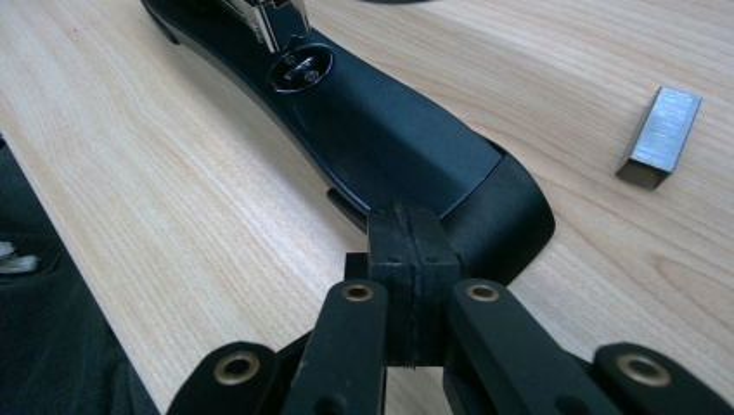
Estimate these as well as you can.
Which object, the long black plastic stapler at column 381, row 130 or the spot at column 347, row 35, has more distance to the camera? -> The spot at column 347, row 35 is more distant.
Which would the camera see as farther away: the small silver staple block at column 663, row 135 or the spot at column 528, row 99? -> The spot at column 528, row 99 is deeper.
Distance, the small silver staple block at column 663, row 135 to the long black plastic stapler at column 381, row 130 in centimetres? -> Approximately 9.1 cm.
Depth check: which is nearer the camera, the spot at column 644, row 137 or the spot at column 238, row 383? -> The spot at column 238, row 383 is the nearer one.
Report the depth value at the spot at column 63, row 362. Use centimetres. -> 20.1 cm from the camera.
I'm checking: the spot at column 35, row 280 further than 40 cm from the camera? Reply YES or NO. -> NO.
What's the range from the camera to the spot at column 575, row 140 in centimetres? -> I'd estimate 13.5 cm.
